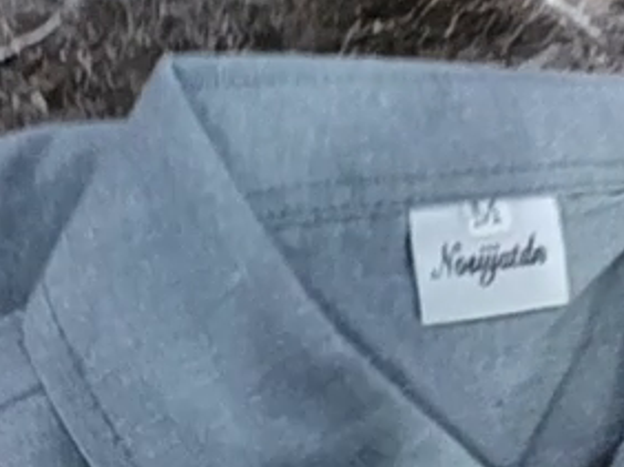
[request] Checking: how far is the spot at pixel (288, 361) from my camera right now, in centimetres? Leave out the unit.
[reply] 14.7
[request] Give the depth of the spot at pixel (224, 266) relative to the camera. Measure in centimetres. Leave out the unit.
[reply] 15.0
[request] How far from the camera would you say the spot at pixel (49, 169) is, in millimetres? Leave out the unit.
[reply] 153
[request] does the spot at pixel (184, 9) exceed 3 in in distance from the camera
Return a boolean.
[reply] true
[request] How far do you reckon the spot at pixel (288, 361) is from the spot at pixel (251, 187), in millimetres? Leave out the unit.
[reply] 36
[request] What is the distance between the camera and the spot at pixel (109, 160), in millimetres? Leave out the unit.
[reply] 151
